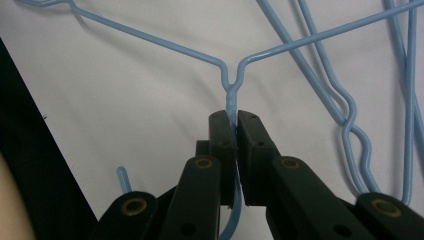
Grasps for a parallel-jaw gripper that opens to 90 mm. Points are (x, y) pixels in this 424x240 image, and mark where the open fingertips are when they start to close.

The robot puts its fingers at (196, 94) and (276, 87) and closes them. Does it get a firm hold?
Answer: Yes

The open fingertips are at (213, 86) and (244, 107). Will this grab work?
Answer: Yes

